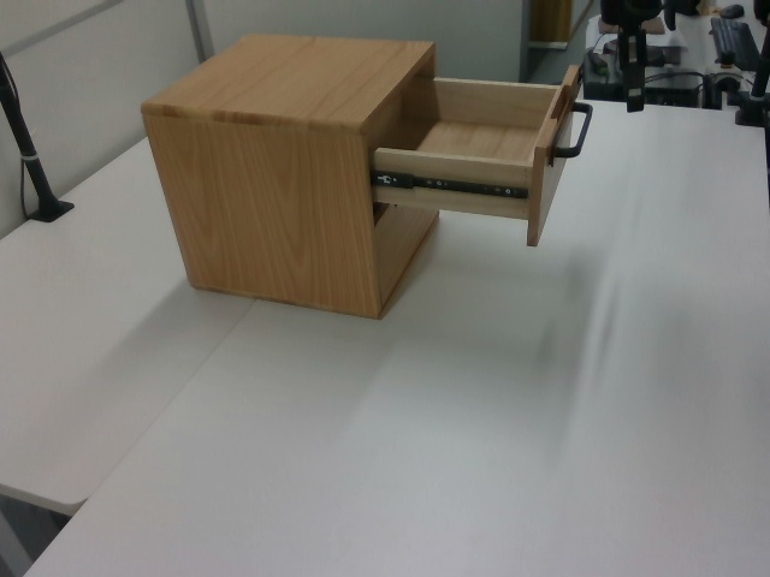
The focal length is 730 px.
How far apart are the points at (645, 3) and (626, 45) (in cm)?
5.4
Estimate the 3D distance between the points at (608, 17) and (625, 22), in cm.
2.5
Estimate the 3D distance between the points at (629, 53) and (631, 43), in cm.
1.4
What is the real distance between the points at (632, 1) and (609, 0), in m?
0.029
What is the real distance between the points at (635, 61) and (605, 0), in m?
0.089
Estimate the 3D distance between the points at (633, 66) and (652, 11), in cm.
7.0
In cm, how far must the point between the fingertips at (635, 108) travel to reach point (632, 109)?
0.8
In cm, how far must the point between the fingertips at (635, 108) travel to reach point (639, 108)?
0.8
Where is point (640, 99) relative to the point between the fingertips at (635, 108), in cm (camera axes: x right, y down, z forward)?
0.1, -1.0, -1.6
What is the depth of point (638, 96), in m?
1.010
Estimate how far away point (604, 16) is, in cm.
95.8
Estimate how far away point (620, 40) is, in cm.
97.1
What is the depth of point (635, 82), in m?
0.983
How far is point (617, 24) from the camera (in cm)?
94.6
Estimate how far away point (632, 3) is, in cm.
92.3
